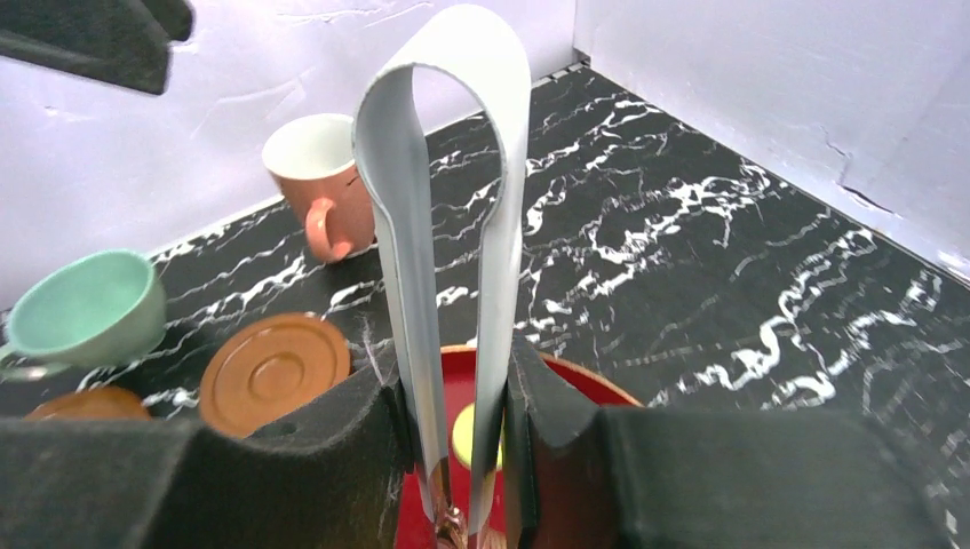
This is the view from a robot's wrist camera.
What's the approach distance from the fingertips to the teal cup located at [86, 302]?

Roughly 0.149 metres.

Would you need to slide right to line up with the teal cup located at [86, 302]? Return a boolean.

False

